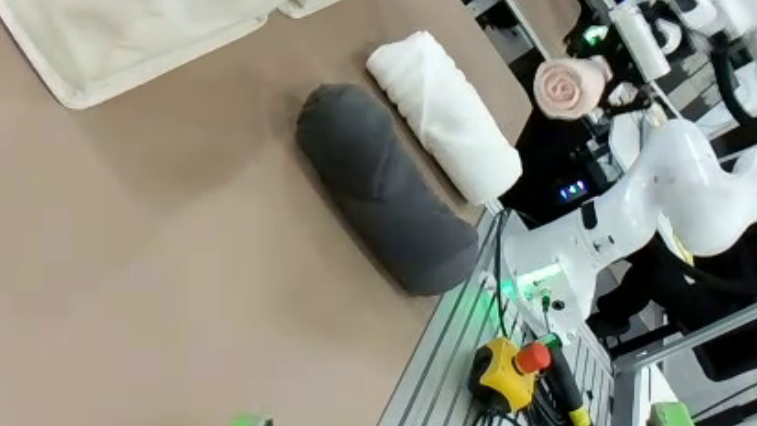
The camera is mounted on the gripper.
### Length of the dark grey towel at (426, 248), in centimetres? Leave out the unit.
20.8

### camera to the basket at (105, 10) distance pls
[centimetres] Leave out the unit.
34.6

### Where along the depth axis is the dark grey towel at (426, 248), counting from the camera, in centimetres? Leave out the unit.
57.0

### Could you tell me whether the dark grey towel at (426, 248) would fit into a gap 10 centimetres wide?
Yep

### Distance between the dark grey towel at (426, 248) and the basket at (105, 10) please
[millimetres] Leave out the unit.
325

